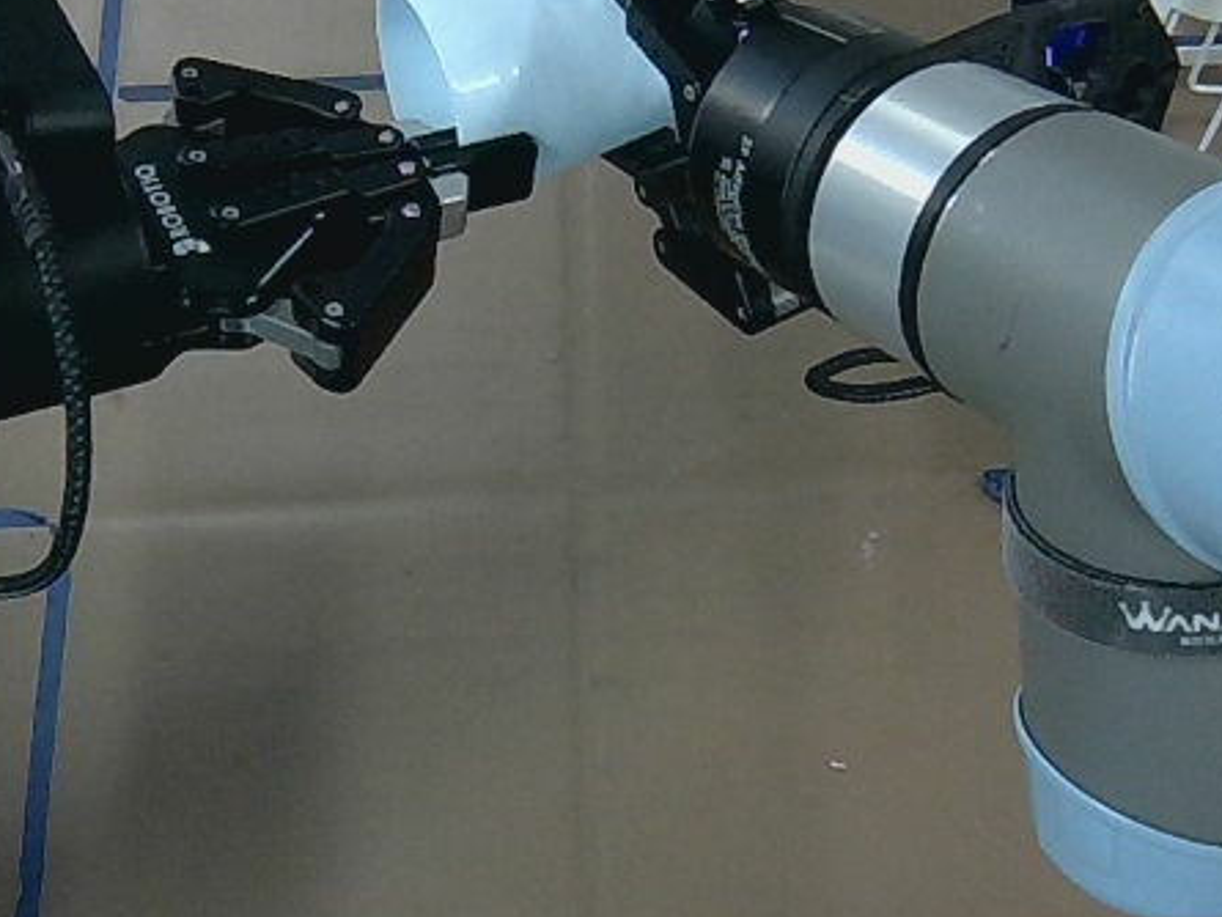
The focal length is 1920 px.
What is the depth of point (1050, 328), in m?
0.41
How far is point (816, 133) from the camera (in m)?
0.49
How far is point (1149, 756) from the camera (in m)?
0.45
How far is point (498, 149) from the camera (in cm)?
57.9
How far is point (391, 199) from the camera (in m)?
0.56
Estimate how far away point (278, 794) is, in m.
0.83
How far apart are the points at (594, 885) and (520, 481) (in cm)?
19.4
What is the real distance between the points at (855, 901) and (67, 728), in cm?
35.3
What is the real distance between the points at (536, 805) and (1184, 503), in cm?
47.8
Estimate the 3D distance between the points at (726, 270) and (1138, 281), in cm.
21.6
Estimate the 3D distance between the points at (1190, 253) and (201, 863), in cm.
55.8
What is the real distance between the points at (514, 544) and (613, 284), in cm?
14.7
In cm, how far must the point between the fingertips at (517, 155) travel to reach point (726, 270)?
7.4
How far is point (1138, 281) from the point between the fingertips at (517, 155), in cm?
24.9
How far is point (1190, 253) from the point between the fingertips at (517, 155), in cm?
25.7
